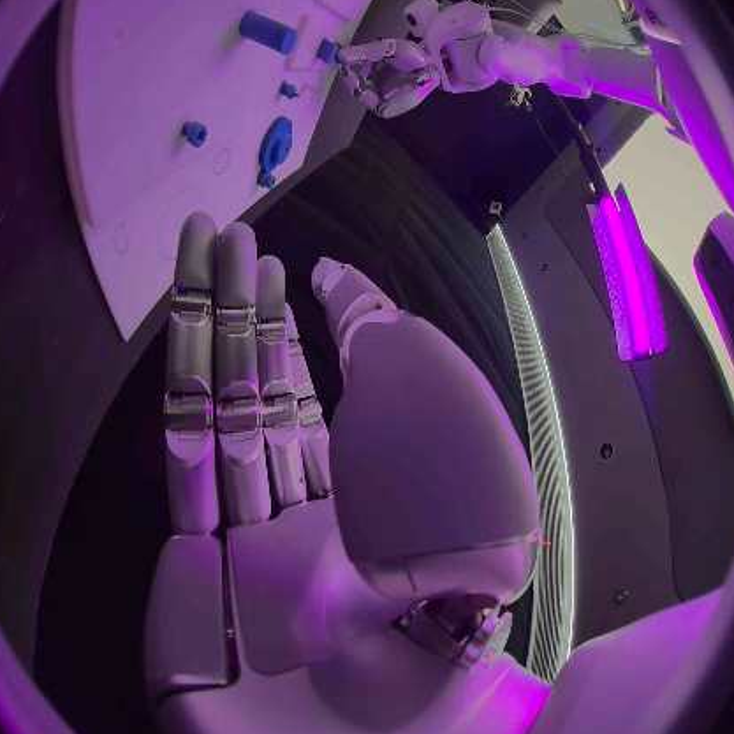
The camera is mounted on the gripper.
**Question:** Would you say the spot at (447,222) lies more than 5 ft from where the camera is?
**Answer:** Yes.

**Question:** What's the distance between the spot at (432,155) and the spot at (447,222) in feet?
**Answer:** 3.0 ft.

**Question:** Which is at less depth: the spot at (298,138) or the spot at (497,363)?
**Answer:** The spot at (298,138).

